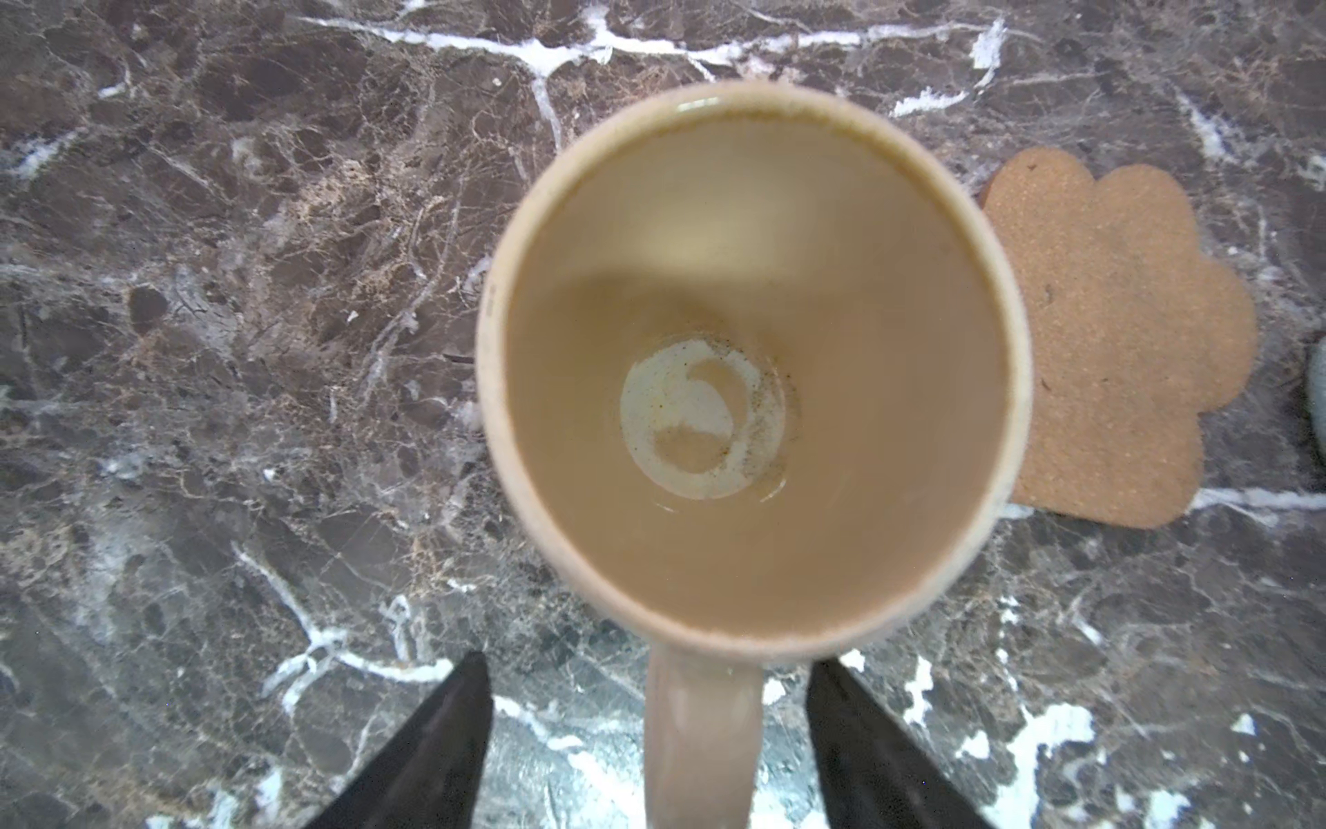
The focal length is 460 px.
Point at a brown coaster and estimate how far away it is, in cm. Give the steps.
Location: (1139, 312)
Edges: (1109, 173), (1147, 526)
Apparent span = √((1147 - 1109)² + (526 - 173)²) = 355 px
True span ≈ 11.5 cm
Depth = focal length × true span / apparent span = 460 × 11.5 / 355 = 14.9 cm
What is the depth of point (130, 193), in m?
0.18
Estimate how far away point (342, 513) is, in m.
0.17
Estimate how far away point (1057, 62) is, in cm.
17.7
